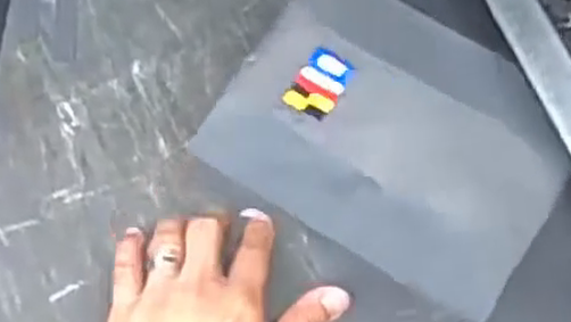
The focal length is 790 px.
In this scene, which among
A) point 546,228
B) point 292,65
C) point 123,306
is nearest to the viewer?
point 123,306

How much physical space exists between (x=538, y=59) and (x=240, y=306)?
0.789 ft

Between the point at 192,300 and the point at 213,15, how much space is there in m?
0.24

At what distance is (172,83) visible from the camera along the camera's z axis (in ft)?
1.80

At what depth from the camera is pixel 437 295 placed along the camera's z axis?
48.4cm

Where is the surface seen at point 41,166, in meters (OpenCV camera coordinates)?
(-0.158, 0.004, 0.525)

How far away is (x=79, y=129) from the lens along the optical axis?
53.5cm

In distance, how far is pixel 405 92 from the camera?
21.17 inches

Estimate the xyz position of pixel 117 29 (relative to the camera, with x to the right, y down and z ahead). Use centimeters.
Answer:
(-11.8, -9.3, 56.7)

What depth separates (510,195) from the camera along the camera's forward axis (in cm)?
49.7

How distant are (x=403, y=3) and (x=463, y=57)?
0.06 m

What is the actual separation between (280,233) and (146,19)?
18.7 cm

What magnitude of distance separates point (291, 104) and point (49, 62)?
0.558 ft

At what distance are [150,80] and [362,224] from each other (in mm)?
176

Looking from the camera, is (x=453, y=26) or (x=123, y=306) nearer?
(x=123, y=306)

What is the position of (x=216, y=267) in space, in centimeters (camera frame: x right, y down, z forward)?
(-3.7, 5.8, 43.3)

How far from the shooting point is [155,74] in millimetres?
552

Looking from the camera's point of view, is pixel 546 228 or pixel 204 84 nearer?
pixel 546 228

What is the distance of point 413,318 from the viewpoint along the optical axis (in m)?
0.47

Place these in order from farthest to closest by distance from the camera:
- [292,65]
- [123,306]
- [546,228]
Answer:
[292,65]
[546,228]
[123,306]

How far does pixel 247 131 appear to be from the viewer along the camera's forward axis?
52.5 cm

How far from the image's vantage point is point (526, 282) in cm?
47.6
